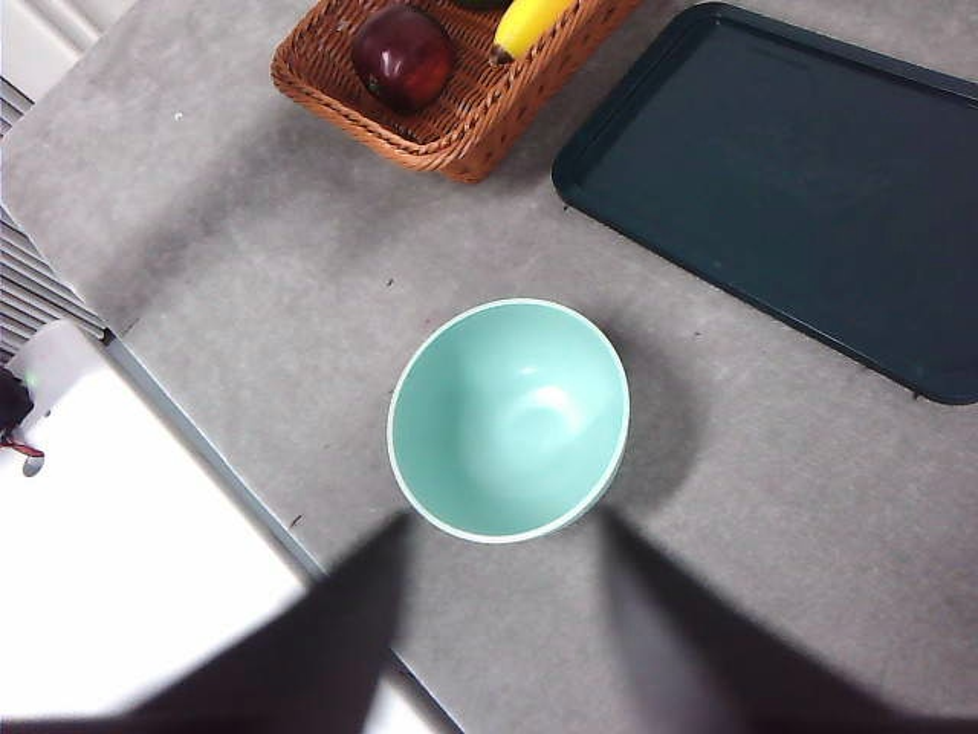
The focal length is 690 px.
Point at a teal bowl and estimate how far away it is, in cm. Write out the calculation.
Location: (509, 419)
Opposite edges: (387, 432), (628, 410)
Apparent size = sqrt((628 - 387)**2 + (432 - 410)**2) = 242 px
True size ~ 12.4 cm
Depth = focal length * true size / apparent size = 690 * 12.4 / 242 = 35.4 cm
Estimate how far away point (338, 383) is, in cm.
42.9
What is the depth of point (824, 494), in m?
0.315
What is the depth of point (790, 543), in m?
0.312
